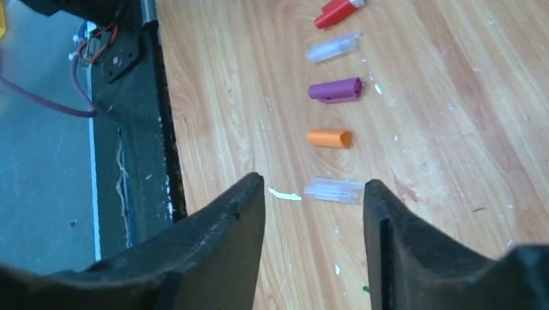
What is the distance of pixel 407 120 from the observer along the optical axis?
27.4 cm

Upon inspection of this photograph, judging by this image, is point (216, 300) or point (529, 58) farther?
point (529, 58)

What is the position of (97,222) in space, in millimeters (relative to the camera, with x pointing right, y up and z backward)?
(-189, -73, -502)

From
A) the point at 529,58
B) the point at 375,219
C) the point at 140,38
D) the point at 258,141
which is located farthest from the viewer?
the point at 140,38

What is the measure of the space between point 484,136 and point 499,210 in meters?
0.043

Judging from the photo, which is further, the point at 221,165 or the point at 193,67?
the point at 193,67

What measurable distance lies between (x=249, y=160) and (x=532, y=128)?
217 mm

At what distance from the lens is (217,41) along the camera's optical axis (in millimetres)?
422

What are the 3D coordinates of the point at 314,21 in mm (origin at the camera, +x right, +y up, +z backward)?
(32, 103, -328)

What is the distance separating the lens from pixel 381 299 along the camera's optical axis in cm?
9.5

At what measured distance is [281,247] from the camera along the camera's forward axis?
328 millimetres

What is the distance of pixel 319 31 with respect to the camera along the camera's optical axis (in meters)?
0.337

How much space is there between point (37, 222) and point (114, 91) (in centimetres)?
21.1

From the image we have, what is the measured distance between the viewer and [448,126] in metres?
0.255

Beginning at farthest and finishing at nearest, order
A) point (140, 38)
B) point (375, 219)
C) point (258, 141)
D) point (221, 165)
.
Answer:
point (140, 38), point (221, 165), point (258, 141), point (375, 219)

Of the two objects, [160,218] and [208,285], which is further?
[160,218]

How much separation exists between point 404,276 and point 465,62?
223 millimetres

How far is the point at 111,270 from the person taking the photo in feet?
0.246

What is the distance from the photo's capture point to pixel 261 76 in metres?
0.374

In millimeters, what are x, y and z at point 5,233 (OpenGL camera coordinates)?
(-371, -108, -660)

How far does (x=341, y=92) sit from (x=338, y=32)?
0.176 ft

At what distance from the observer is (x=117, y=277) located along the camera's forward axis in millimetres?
68

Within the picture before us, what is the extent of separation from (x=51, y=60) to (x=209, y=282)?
2.255 feet
